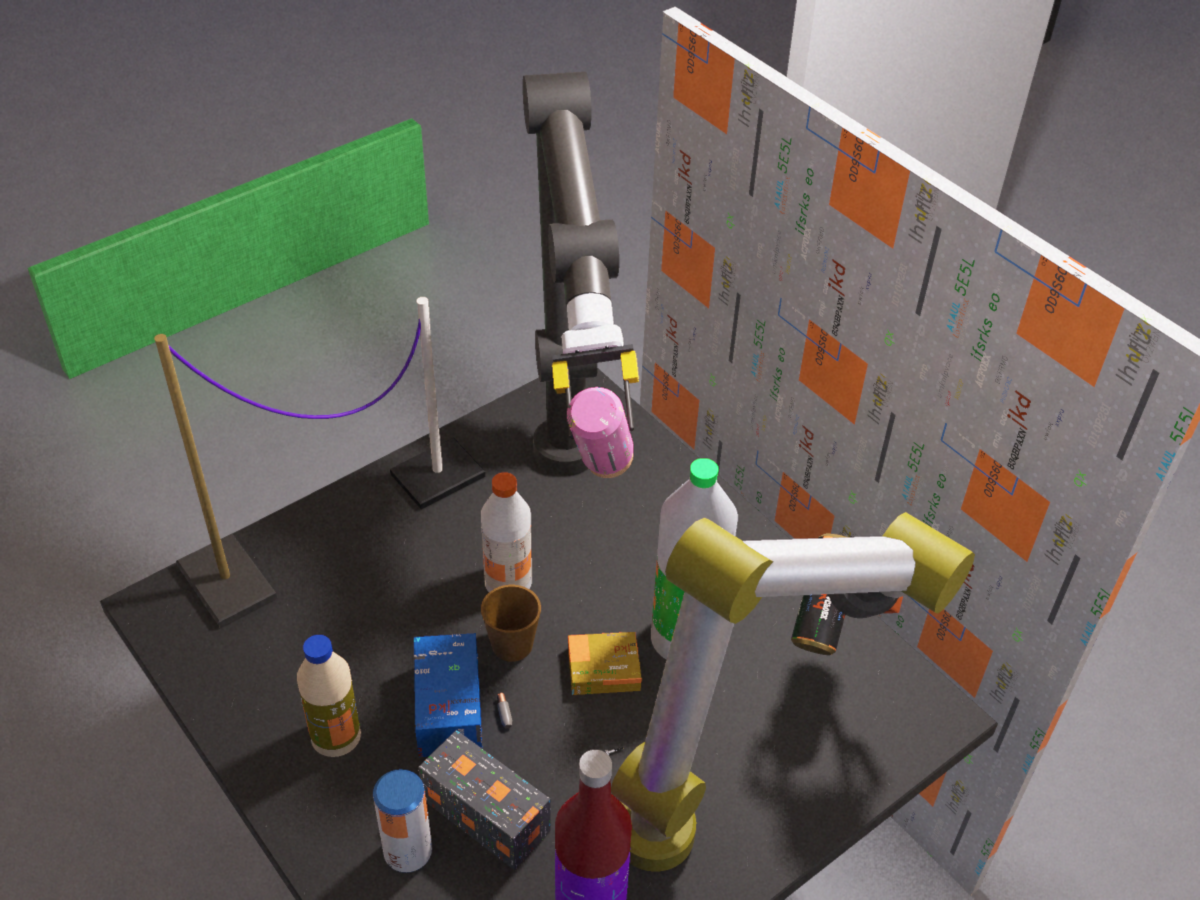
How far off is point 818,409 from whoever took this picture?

About 1.93 metres

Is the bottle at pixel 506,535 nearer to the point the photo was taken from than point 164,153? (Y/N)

Y

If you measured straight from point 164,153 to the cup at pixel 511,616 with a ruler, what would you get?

About 2.21 metres

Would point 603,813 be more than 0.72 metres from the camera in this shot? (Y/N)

Y

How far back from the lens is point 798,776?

About 1.63 metres

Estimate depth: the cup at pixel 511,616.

About 1.75 metres

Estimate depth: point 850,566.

About 1.32 metres

